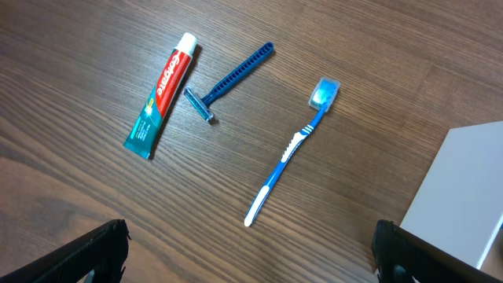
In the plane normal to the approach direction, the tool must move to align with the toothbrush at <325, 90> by 8.1 cm to the right and 0.0 cm up.
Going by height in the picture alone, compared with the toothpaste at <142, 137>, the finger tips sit lower.
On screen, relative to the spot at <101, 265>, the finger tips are higher.
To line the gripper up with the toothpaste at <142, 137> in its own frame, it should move 12.0 cm to the left and 4.7 cm down.
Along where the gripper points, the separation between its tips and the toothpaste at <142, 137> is 18.3 cm.
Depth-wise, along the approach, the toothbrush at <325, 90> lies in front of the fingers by 20.4 cm.
